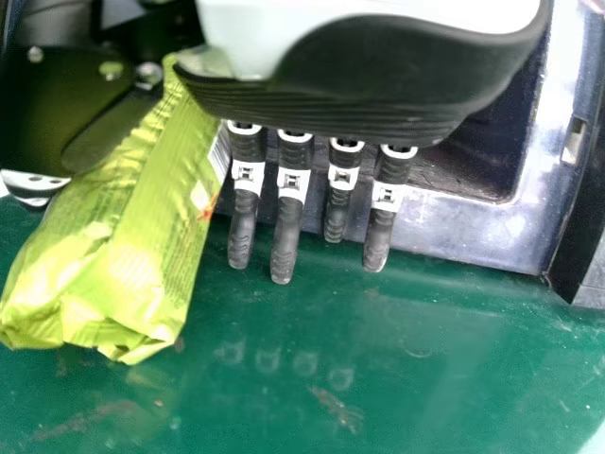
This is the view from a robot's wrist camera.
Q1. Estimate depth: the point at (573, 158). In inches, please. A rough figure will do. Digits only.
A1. 6

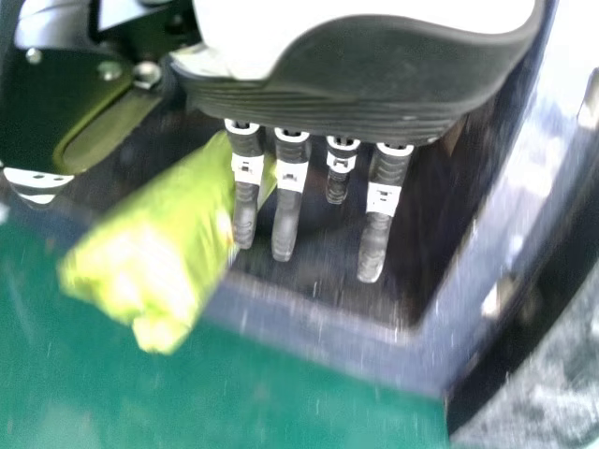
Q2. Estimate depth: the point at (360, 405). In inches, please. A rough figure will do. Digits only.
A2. 7

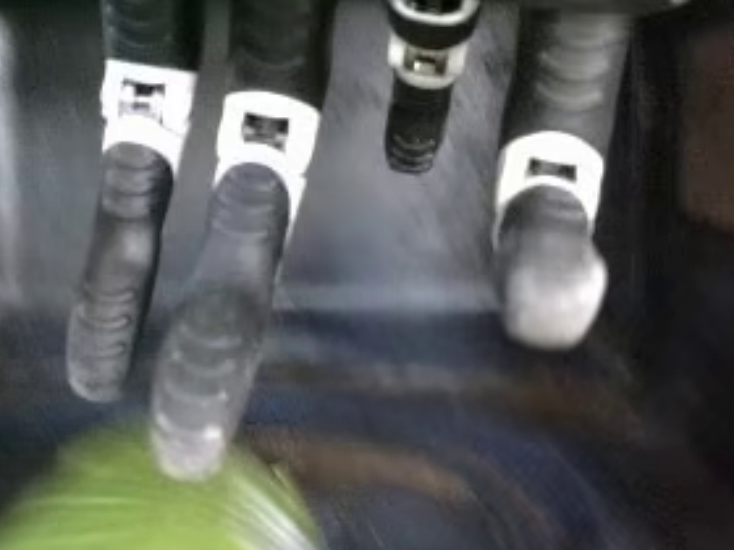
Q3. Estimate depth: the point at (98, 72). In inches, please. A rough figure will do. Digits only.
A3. 16

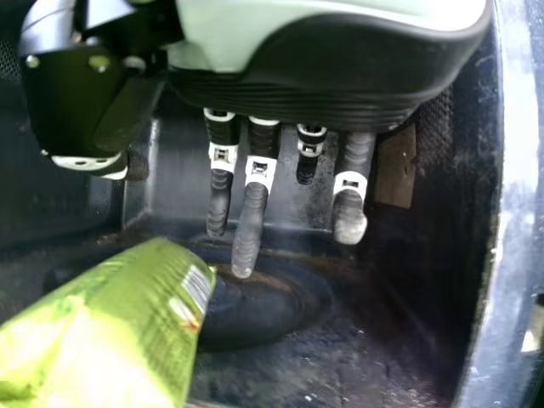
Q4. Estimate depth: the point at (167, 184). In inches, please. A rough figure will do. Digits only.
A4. 16

